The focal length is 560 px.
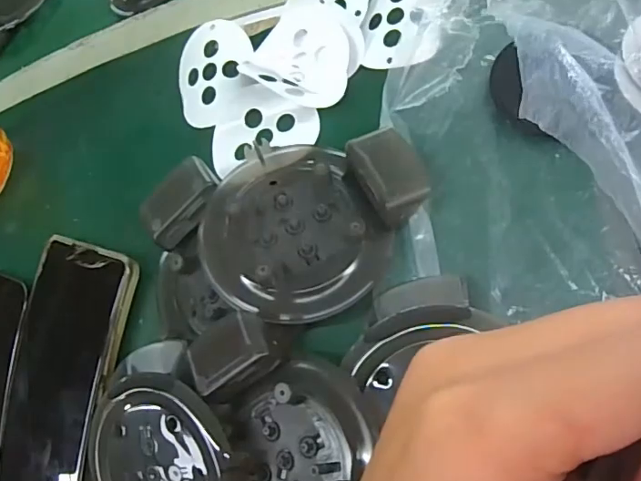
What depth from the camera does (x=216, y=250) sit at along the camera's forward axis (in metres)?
0.254

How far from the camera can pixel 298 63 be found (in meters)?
0.307

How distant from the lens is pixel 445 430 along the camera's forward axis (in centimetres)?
8.0

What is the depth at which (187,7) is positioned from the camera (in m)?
0.369

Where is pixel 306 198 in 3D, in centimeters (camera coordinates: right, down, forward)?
(-0.7, -1.9, 26.5)

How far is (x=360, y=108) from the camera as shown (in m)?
0.291

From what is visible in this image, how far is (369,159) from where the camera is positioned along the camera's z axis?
255 millimetres

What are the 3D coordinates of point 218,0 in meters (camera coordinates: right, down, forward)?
(-0.080, -0.160, 0.361)

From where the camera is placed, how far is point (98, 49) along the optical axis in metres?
0.386

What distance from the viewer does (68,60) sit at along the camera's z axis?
39.6 centimetres

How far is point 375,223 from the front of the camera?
0.252 m
